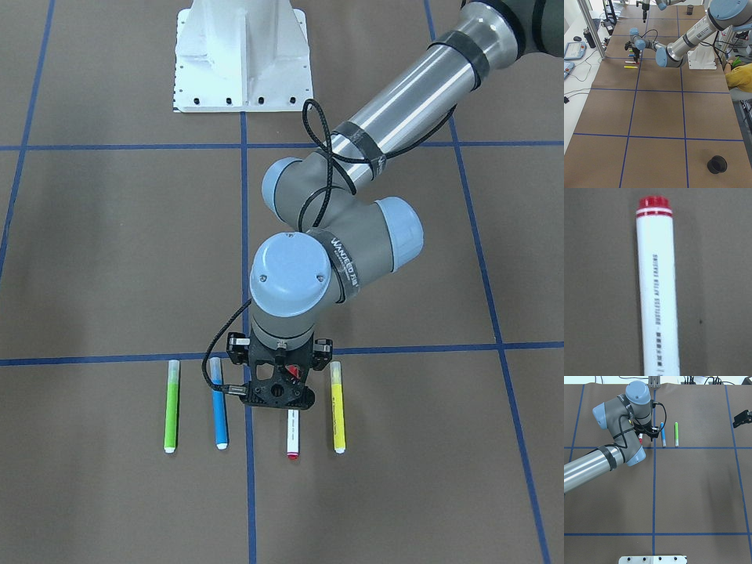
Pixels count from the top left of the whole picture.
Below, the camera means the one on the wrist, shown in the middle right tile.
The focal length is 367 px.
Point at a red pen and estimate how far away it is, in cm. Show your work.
Location: (660, 357)
Edges: (642, 340), (678, 339)
Apparent size = √((678 − 642)² + (340 − 339)²) = 36 px
Physical size ≈ 1.5 cm
Depth = focal length × physical size / apparent size = 367 × 1.5 / 36 = 15.3 cm
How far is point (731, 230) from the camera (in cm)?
16.8
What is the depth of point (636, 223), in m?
0.17
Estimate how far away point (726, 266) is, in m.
0.17
